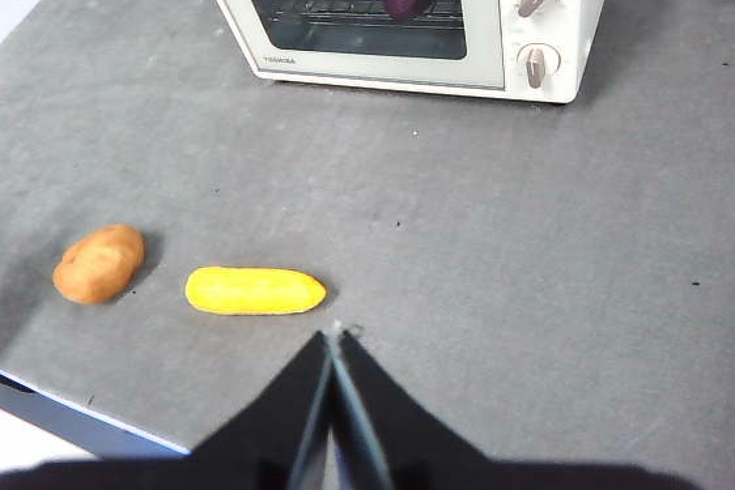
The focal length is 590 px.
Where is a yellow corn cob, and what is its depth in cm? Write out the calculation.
Location: (215, 290)
Opposite edges: (185, 290), (324, 290)
Size in pixels = 324 - 185 = 139 px
Physical size ≈ 13.1 cm
Depth = focal length * physical size / size in pixels = 590 * 13.1 / 139 = 55.6 cm
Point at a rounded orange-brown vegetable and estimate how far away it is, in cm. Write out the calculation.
Location: (96, 271)
Opposite edges: (83, 238), (119, 292)
Size in pixels = sqrt((119 - 83)^2 + (292 - 238)^2) = 65 px
Physical size ≈ 6.5 cm
Depth = focal length * physical size / size in pixels = 590 * 6.5 / 65 = 59.0 cm
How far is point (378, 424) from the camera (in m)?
0.089
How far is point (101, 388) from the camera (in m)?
0.556
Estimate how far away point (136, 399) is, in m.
0.540
